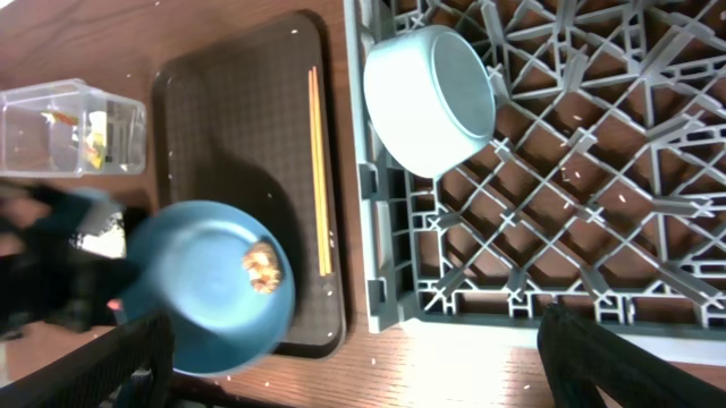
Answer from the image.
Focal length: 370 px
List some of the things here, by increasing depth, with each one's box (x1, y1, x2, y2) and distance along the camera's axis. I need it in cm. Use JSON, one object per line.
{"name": "white dish rack", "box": [344, 0, 726, 365], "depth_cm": 30.4}
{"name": "wooden chopsticks", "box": [309, 66, 331, 277], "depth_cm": 42.6}
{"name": "dark brown tray", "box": [152, 14, 345, 358], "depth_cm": 48.8}
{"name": "clear plastic container", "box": [0, 79, 146, 178], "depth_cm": 66.9}

